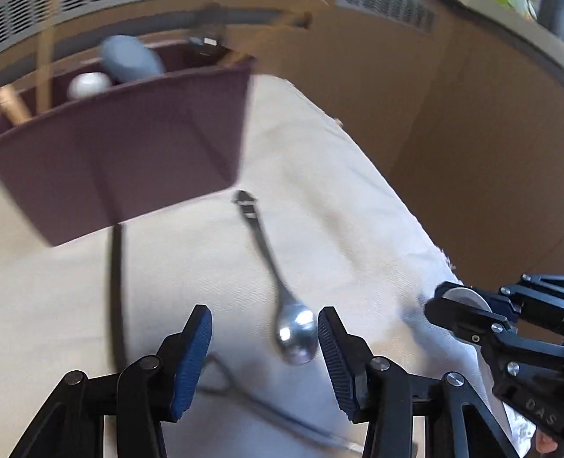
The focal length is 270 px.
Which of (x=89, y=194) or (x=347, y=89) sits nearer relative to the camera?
(x=89, y=194)

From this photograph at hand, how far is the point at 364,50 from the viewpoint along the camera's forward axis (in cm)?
41.0

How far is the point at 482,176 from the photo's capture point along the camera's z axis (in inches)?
20.59

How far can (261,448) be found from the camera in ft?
0.35

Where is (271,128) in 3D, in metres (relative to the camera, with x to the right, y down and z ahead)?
(-0.010, -0.105, 0.267)

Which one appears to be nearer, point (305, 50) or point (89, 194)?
point (89, 194)

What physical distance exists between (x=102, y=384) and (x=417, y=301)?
0.626ft

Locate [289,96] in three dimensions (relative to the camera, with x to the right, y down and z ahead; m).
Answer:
(0.012, -0.173, 0.319)

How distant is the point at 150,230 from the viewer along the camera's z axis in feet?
0.58

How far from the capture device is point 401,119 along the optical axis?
62.2cm

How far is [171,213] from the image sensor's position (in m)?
0.19

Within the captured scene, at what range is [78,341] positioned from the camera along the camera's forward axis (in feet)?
0.39

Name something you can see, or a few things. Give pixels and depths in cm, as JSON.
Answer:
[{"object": "metal spoon", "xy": [284, 294], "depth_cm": 16.4}, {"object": "long dark utensil", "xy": [116, 286], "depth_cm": 14.6}]

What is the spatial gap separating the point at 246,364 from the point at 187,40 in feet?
0.75

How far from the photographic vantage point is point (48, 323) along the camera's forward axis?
117 millimetres

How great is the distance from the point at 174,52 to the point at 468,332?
0.27m

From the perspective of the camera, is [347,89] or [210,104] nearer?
[210,104]

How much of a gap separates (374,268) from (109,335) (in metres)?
0.18
